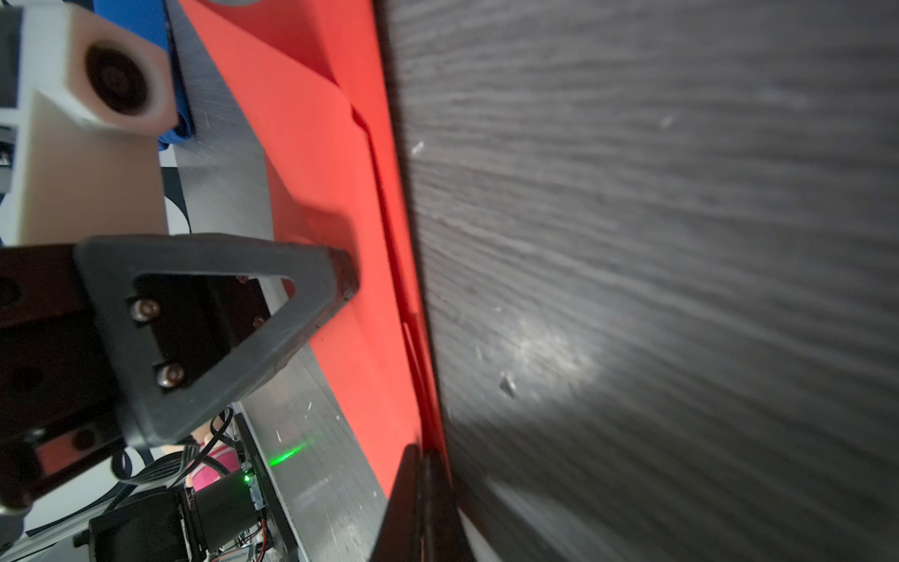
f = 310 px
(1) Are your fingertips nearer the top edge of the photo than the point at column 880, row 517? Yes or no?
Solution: Yes.
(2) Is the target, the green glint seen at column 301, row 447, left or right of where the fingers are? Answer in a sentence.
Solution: With the gripper as reference, the green glint seen at column 301, row 447 sits to the left.
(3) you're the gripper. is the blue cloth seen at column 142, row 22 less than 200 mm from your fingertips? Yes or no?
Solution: no
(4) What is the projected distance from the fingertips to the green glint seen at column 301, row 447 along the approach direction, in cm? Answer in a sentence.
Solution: The forward offset of the green glint seen at column 301, row 447 from the gripper's fingertips along the gripper's pointing direction is 8.8 cm.
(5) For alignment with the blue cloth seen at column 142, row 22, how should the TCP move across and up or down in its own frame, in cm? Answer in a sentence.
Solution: The in-plane displacement from the gripper axis to the blue cloth seen at column 142, row 22 amounts to 22.2 cm to the left and 14.9 cm up.
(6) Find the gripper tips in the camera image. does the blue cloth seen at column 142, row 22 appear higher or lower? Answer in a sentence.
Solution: The blue cloth seen at column 142, row 22 is higher in the camera image.
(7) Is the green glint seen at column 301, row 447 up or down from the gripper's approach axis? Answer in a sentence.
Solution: In the gripper's frame, the vertical direction toward the green glint seen at column 301, row 447 is down.
